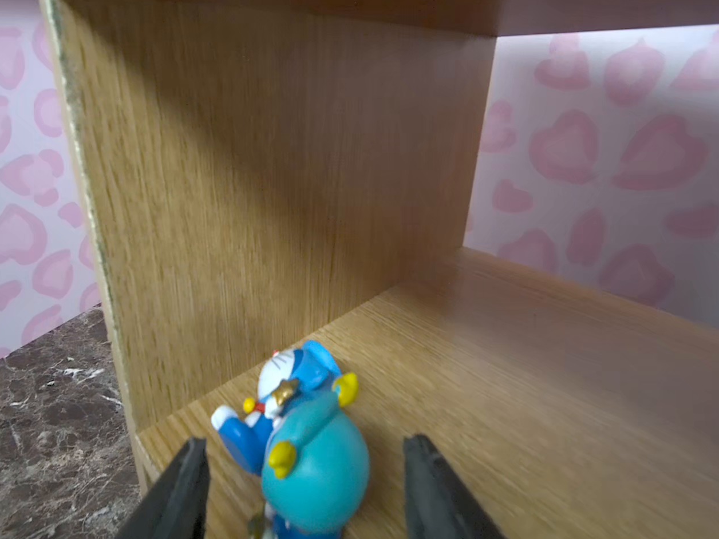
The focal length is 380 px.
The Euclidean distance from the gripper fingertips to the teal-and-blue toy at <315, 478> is 0.7 cm.
